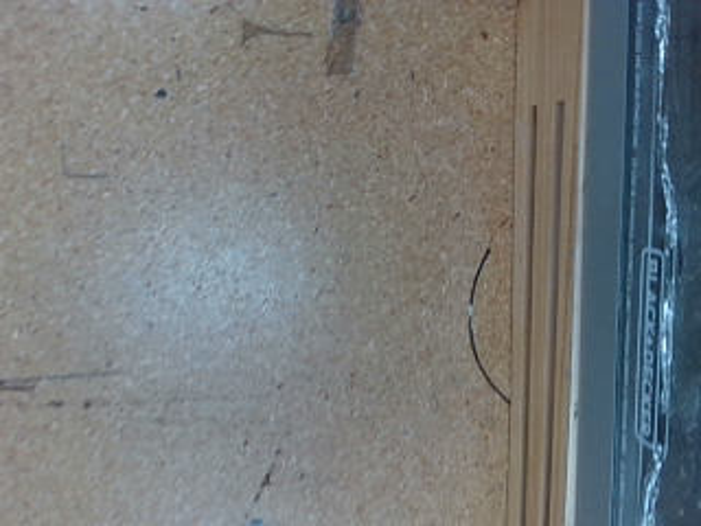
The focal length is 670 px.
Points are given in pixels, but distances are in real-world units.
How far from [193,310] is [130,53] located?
4.23 inches

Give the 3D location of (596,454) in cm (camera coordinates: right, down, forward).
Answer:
(8.4, 6.9, 24.0)

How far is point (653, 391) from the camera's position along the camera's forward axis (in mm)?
222

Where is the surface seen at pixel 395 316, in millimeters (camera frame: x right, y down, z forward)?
(16, 25, 301)

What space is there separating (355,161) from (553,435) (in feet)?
0.453

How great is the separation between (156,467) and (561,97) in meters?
0.229

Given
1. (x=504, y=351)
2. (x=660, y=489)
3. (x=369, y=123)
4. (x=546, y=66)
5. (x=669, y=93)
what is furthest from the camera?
(x=504, y=351)

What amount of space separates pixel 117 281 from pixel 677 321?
0.705 ft

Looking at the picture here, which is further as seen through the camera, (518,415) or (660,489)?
(518,415)

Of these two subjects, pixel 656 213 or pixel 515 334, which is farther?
pixel 515 334

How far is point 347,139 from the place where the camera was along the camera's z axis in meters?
0.284

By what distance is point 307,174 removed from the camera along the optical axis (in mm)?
285

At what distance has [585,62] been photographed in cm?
22.3

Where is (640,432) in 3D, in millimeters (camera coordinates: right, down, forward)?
(94, 58, 226)

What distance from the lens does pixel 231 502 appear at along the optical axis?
0.307 metres

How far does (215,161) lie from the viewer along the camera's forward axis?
0.915ft

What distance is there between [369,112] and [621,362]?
0.461 feet

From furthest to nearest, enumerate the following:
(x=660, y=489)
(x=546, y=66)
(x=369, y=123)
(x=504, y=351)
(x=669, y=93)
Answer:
1. (x=504, y=351)
2. (x=369, y=123)
3. (x=546, y=66)
4. (x=660, y=489)
5. (x=669, y=93)

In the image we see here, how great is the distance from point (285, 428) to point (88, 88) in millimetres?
166

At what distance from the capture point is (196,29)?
26.9cm

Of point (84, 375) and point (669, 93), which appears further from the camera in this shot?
point (84, 375)

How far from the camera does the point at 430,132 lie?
288 millimetres

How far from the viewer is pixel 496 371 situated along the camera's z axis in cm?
31.3
